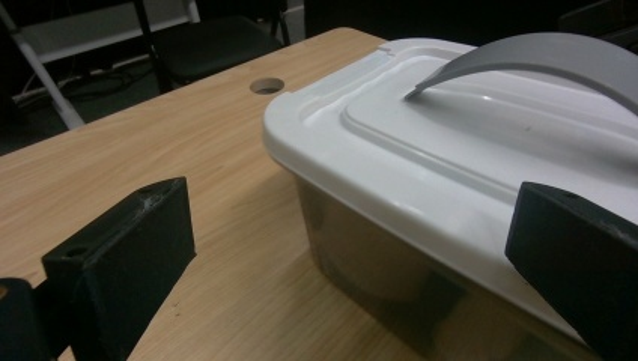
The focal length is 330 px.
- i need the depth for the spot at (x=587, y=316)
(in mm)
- I'd estimate 71 millimetres.
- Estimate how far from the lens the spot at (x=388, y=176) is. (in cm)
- Somewhere near 14.7 centimetres.
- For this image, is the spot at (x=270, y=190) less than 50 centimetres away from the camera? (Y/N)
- Y
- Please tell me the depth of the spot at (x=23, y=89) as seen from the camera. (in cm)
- Its depth is about 163.9 centimetres.
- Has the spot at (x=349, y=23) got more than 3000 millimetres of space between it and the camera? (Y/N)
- N
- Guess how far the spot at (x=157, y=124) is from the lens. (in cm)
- 40.8 centimetres or so.
